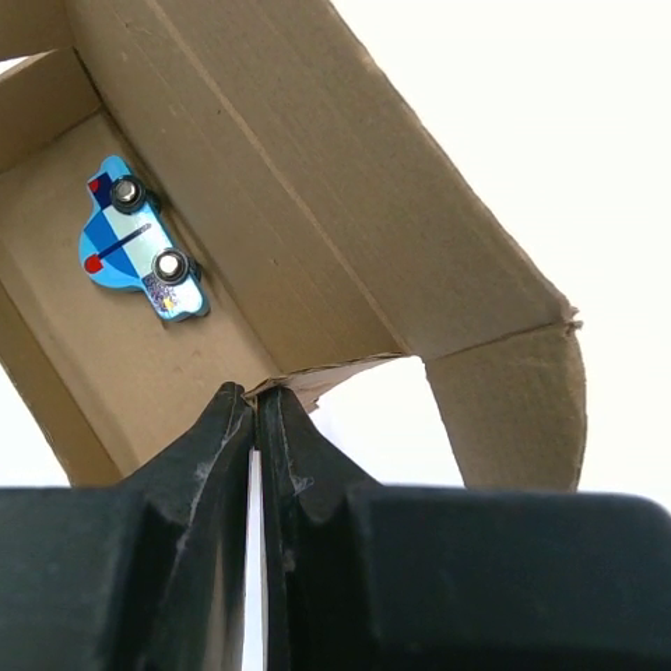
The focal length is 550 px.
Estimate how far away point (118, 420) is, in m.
0.255
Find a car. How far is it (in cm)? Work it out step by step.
Position in the image: (140, 245)
Opposite edges: (87, 183), (172, 320)
Span in the image = √((172 - 87)² + (320 - 183)²) = 161 px
Physical span ≈ 7.7 cm
Distance = focal length · physical span / span in the image = 550 · 7.7 / 161 = 26.3 cm
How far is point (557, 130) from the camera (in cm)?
27.4
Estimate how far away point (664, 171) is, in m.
0.273
